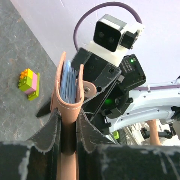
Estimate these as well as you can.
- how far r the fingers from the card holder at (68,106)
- About 4.6 cm straight-line.
